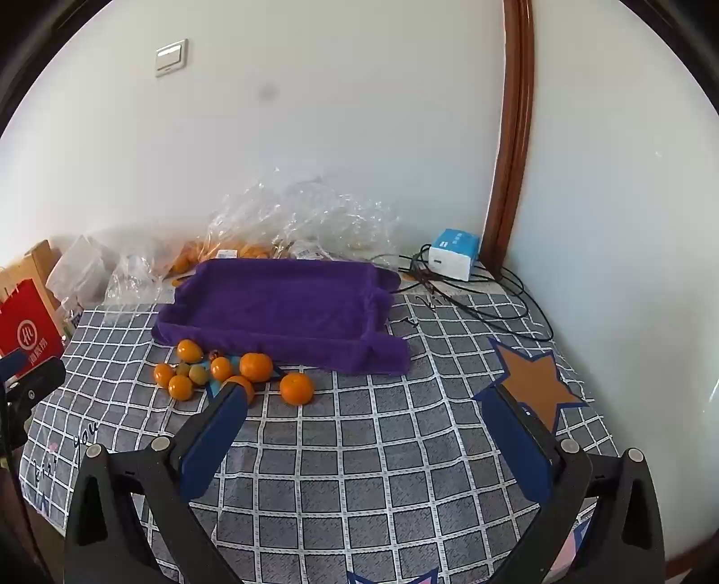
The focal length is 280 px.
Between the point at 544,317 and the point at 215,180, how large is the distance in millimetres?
789

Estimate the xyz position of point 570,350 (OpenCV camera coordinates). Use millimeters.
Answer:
(395, 86, 421)

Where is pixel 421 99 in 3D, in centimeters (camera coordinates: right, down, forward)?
(12.3, -45.3, 47.5)

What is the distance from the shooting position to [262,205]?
0.539 meters

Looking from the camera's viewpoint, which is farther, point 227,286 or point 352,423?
point 227,286

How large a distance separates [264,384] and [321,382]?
0.238ft

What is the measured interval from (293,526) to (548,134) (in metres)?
0.758

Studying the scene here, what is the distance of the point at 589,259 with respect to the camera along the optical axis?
366 mm

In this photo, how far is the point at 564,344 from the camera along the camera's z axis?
43.9 cm

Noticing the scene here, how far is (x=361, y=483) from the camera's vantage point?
8.90 inches

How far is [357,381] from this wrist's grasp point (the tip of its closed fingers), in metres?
0.212

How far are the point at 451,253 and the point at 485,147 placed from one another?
0.307 meters

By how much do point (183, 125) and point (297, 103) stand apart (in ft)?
0.905

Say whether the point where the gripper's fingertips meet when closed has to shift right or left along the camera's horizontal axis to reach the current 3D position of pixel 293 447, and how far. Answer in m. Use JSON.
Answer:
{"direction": "left", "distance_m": 0.075}

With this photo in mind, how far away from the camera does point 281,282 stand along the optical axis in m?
0.494

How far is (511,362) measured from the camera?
357 millimetres

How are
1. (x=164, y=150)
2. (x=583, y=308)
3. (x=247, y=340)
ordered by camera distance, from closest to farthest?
(x=247, y=340) → (x=583, y=308) → (x=164, y=150)

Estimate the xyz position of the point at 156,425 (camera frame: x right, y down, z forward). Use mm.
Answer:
(-253, 145, 242)

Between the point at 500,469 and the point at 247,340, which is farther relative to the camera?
the point at 247,340

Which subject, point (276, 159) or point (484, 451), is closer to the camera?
point (484, 451)

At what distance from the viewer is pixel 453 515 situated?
0.195 meters

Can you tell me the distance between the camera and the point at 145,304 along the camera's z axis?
0.405 metres

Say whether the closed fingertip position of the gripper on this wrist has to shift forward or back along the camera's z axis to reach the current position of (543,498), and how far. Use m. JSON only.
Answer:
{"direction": "back", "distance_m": 0.077}

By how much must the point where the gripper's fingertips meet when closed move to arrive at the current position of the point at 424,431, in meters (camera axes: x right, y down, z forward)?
(0.064, 0.101, 0.148)

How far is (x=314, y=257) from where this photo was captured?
1.729 feet

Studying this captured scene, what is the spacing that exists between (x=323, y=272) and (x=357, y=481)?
0.361 meters

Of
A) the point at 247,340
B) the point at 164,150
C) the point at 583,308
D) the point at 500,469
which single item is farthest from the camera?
the point at 164,150
